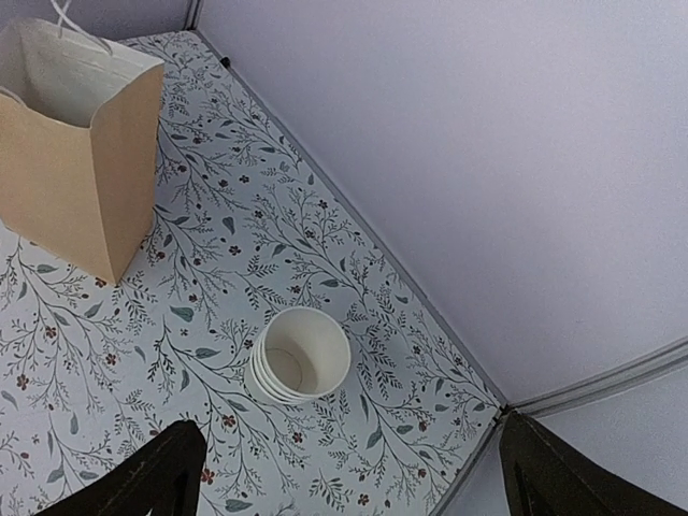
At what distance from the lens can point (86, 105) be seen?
0.998 feet

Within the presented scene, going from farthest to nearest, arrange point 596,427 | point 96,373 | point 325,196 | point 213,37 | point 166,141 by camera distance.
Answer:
point 213,37, point 325,196, point 166,141, point 596,427, point 96,373

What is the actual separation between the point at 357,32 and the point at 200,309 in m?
0.488

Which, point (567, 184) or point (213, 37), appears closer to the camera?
point (567, 184)

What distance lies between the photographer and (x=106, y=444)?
1.038 feet

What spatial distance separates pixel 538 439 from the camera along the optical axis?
7.7 centimetres

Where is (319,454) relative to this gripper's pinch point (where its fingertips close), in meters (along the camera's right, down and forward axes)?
(-0.035, 0.206, 0.334)

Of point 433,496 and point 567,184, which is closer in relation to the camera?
point 567,184

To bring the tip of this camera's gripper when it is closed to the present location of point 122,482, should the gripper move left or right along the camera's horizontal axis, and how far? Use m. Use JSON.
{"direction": "left", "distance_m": 0.050}

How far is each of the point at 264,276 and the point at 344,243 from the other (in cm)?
16.2

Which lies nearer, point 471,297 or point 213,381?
point 213,381

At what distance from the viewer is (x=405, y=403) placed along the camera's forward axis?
0.522 m

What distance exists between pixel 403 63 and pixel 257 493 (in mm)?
624

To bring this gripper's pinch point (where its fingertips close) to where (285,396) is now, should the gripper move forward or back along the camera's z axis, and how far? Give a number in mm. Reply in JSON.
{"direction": "forward", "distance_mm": 228}

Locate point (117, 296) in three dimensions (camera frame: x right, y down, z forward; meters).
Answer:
(-0.294, 0.052, 0.408)

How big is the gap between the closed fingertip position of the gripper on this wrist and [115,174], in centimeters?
31.2

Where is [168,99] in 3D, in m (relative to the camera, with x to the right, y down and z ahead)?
(-0.343, -0.302, 0.608)

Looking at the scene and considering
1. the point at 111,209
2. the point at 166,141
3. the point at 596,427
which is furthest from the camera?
the point at 166,141

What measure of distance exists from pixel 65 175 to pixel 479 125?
49.8cm

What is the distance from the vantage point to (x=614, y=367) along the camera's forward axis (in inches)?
18.02

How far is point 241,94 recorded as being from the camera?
0.707 metres

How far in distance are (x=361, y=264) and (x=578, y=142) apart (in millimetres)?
391

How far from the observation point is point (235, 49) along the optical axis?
72.2cm

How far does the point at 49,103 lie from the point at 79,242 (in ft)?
0.557

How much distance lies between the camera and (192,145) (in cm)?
58.2

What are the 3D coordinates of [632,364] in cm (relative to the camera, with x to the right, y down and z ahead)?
(44.2, 16.9, 42.7)

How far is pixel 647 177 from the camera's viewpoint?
341 millimetres
